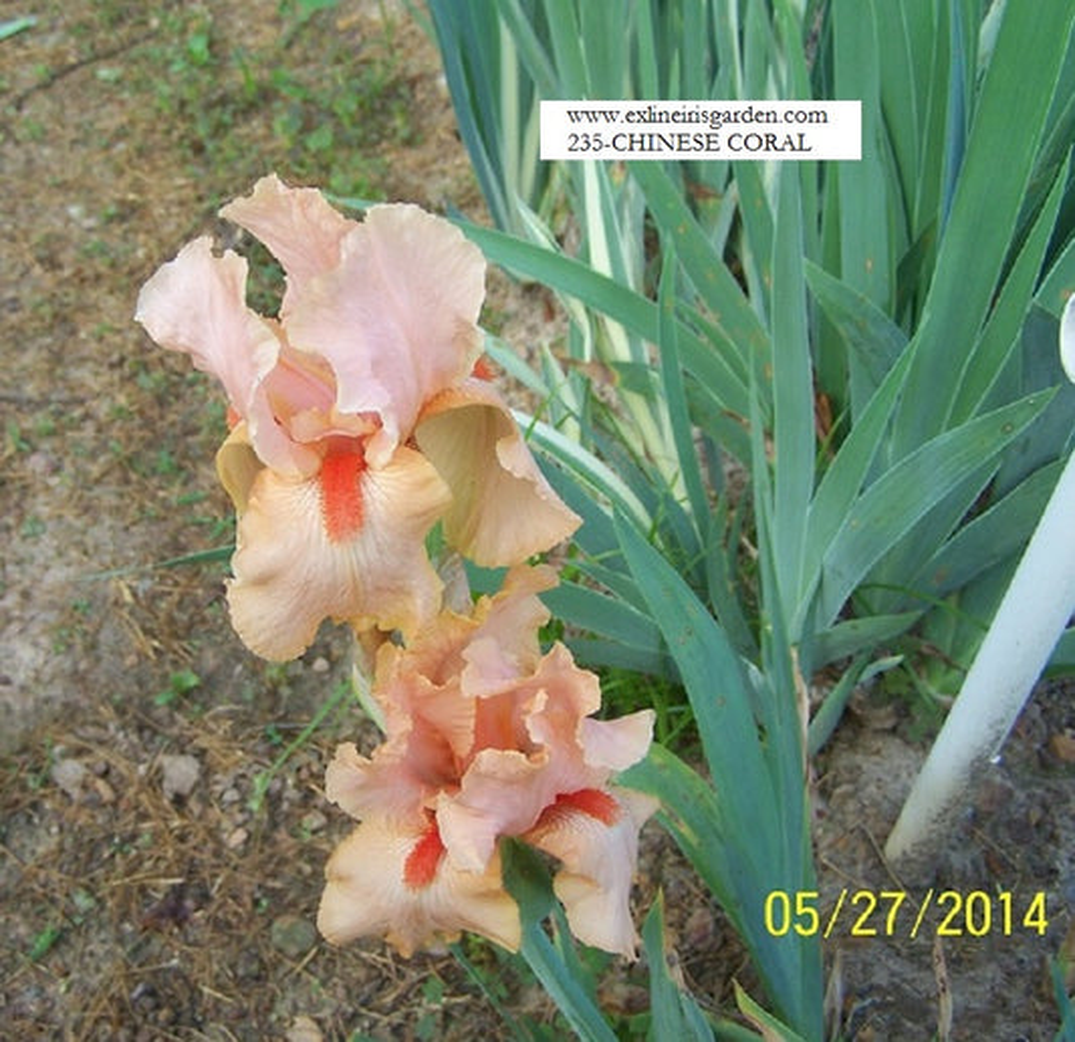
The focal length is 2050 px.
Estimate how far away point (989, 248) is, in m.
0.821
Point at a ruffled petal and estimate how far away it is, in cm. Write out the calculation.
Location: (394, 317)
Edges: (372, 462), (418, 208)
Apparent size = √((418 - 372)² + (462 - 208)²) = 258 px
True size ≈ 7.6 cm
Distance = focal length × true size / apparent size = 2050 × 7.6 / 258 = 60.4 cm
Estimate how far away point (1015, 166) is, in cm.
79.1
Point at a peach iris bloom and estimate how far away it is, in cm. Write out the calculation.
Location: (353, 414)
Edges: (273, 176), (414, 631)
Apparent size = √((414 - 273)² + (631 - 176)²) = 476 px
True size ≈ 14.2 cm
Distance = focal length × true size / apparent size = 2050 × 14.2 / 476 = 61.2 cm
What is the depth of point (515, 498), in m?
0.632
